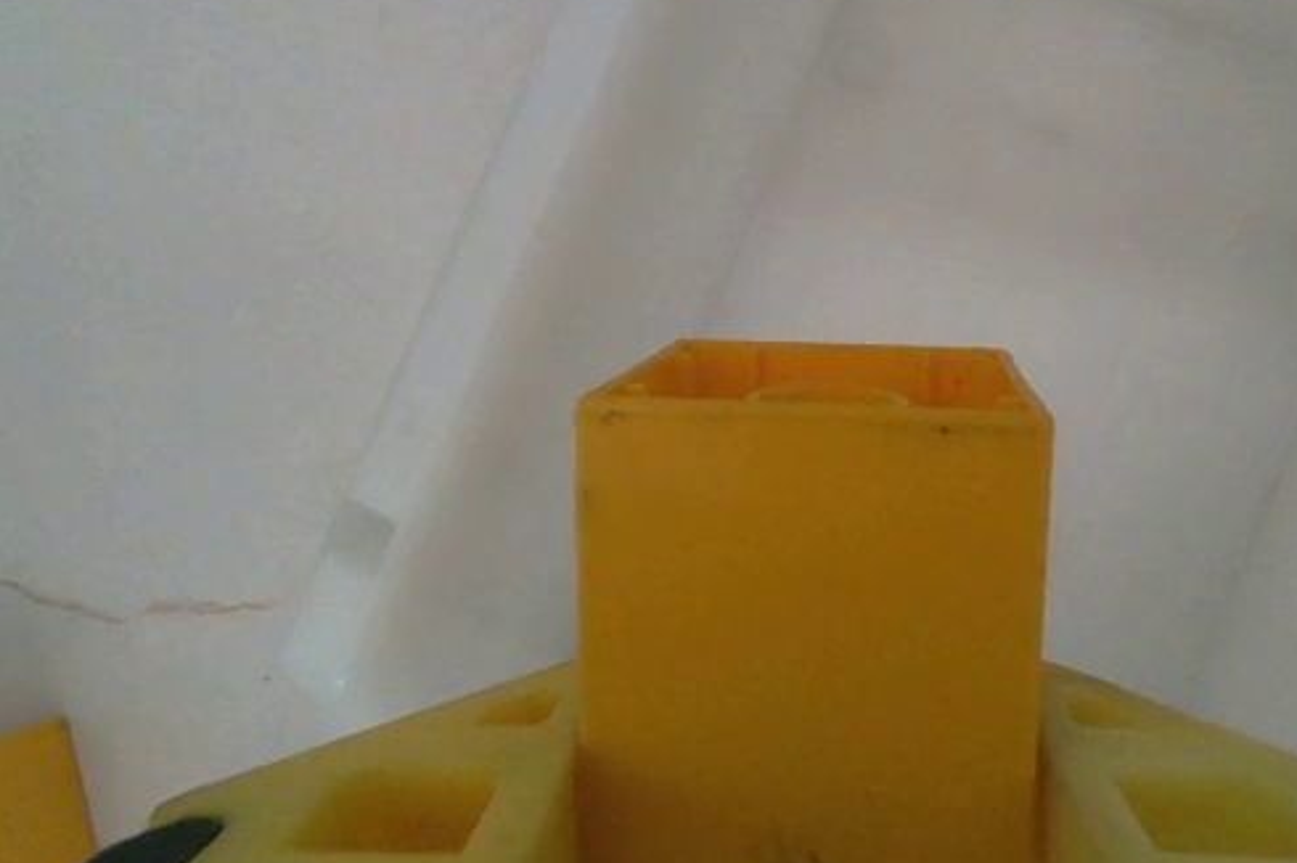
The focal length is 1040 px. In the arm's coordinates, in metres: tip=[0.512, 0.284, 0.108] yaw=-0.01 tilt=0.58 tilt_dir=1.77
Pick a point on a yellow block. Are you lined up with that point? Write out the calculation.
Yellow block: at (808, 634)
Where the gripper would land: (812, 713)
Offset right in the picture ≈ 0.002 m
Offset up in the picture ≈ 0.011 m
Picture right, in the arm's axes = (cos(yaw), sin(yaw)) = (cos(-0.01), sin(-0.01)) = (1.000, -0.010)
Picture up, in the arm's axes = (-sin(yaw), cos(yaw)) = (0.010, 1.000)
Move = offset right * picture right + offset up * picture up = 0.002 * (1.000, -0.010) + 0.011 * (0.010, 1.000) = (0.002, 0.011) m
New position = tip + move = (0.512, 0.284) + (0.002, 0.011) = (0.514, 0.295) m
Length of the move = sqrt(0.002^2 + 0.011^2) = 0.011 m
Lined up (within 0.02 m)? 0.011 < 0.02, so yes
